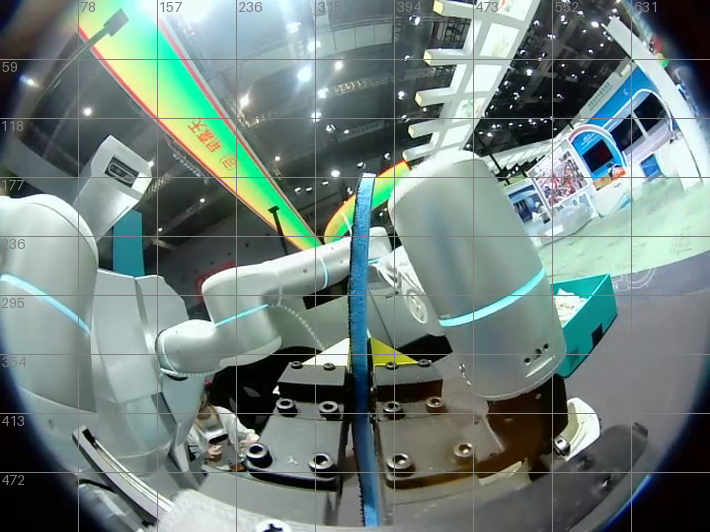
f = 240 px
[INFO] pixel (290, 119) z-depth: 5.09 m.
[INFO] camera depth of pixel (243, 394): 2.40 m.
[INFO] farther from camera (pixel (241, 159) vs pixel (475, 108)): Pixel (475, 108).
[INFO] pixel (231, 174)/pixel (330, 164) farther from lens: Pixel (330, 164).
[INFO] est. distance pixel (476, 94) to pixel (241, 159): 6.70 m.
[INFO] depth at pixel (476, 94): 5.08 m.
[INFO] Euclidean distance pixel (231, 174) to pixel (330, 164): 3.08 m.
